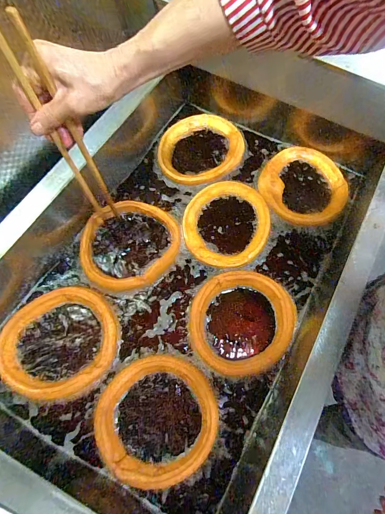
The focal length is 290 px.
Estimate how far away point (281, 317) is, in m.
0.511
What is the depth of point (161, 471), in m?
0.452
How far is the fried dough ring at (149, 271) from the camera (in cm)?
56.7
